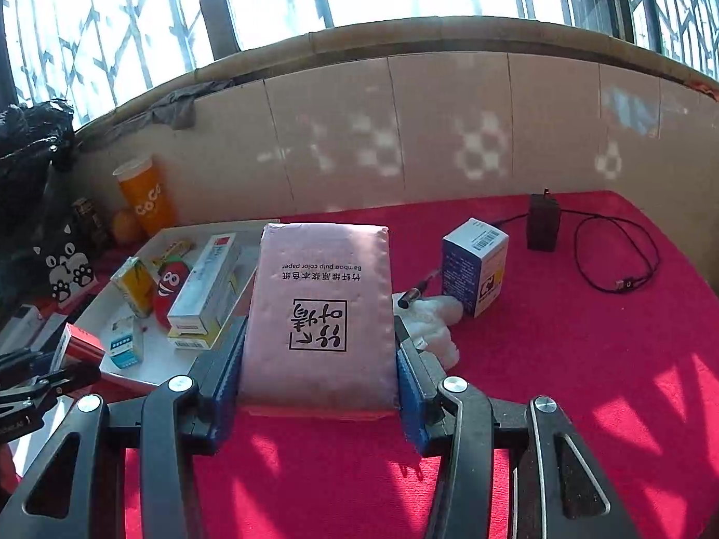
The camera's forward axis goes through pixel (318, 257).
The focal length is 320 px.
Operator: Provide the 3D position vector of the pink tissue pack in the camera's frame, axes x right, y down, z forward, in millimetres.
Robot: (1, 22, 103)
